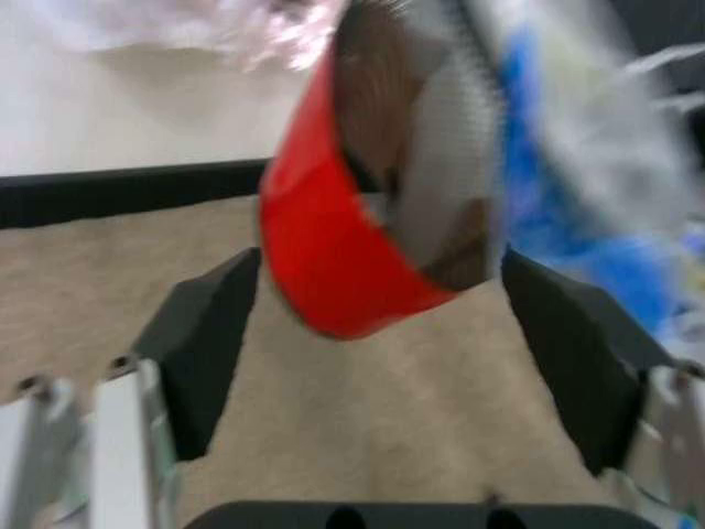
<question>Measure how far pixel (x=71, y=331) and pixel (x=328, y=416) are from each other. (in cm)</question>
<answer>About 28.0 centimetres apart.</answer>
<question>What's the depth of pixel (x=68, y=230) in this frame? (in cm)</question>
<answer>That's 41.6 centimetres.</answer>
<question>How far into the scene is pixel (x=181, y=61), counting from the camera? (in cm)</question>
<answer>Somewhere near 40.1 centimetres.</answer>
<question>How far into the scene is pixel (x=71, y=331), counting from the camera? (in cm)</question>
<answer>Around 36.1 centimetres.</answer>
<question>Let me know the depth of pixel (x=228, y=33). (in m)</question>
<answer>I'd estimate 0.364 metres.</answer>
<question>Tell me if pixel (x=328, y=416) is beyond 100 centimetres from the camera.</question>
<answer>No</answer>
